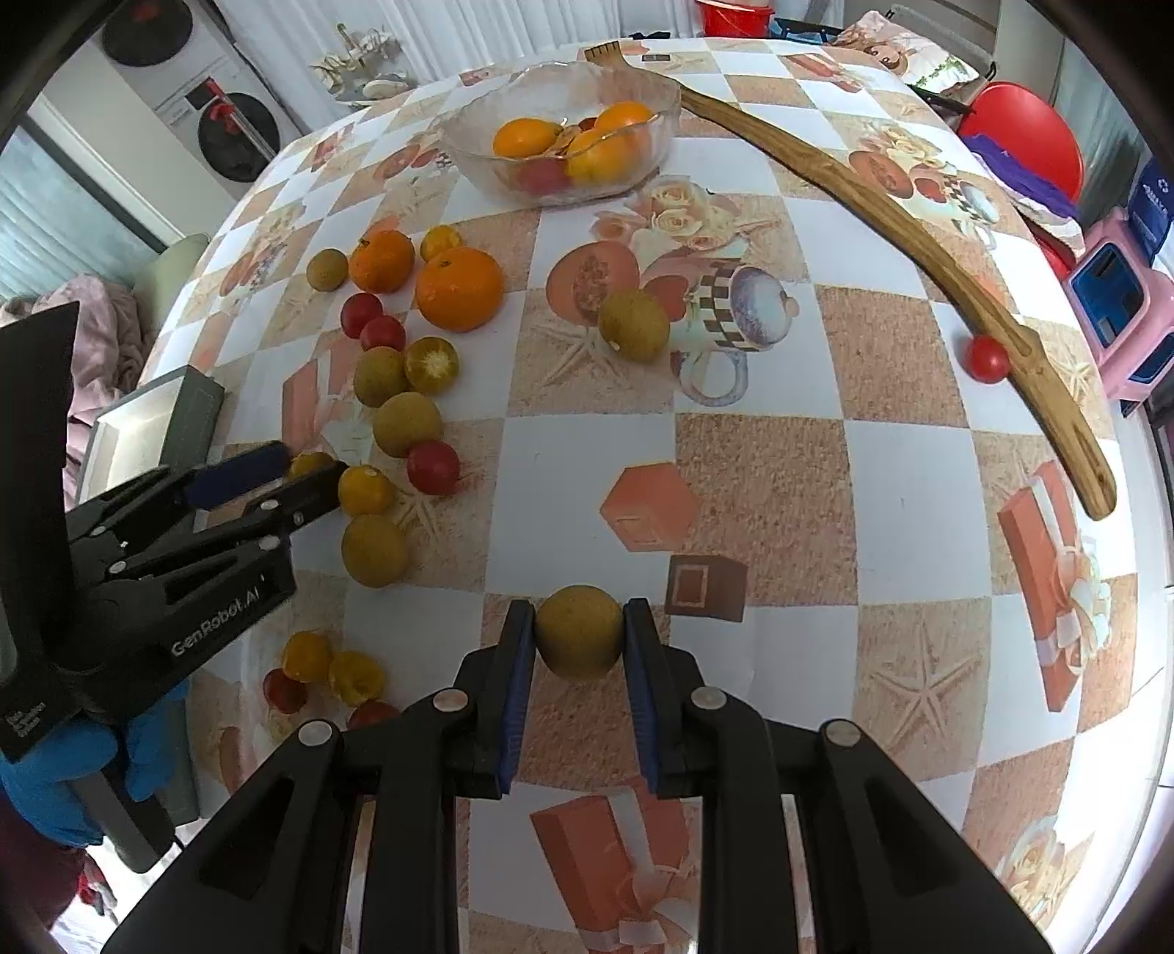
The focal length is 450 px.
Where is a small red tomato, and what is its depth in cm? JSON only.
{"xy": [434, 465], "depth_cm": 15.3}
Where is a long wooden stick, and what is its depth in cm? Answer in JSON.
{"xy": [886, 210], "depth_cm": 14.8}
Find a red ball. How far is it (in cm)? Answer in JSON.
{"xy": [365, 306], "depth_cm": 18.9}
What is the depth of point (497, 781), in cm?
6.2
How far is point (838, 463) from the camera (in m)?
0.138
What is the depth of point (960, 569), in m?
0.116
